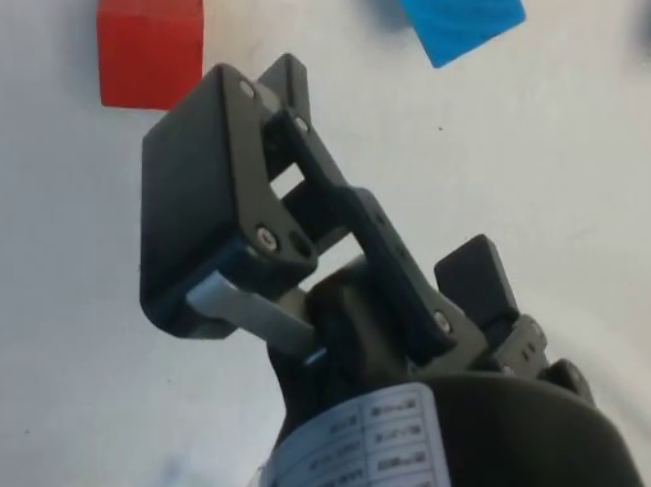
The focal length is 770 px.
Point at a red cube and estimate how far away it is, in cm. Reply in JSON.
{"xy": [150, 12], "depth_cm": 36.3}
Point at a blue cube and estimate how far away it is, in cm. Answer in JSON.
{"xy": [461, 1], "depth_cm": 36.5}
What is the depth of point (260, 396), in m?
0.636
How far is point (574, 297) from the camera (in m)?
0.584
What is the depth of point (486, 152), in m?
0.488
